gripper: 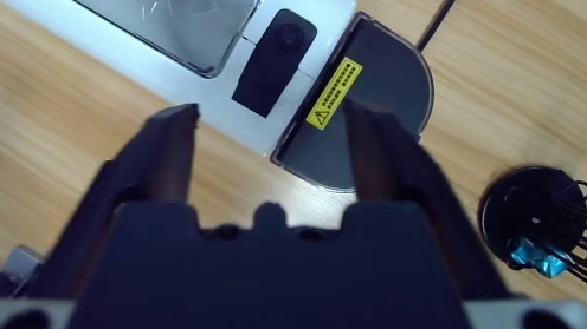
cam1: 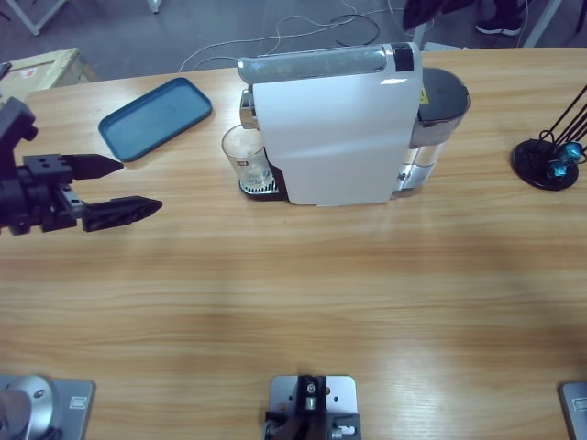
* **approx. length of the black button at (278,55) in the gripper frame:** 0.05 m.
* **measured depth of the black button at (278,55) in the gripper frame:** 0.16 m.
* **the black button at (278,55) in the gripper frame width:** 0.02 m.
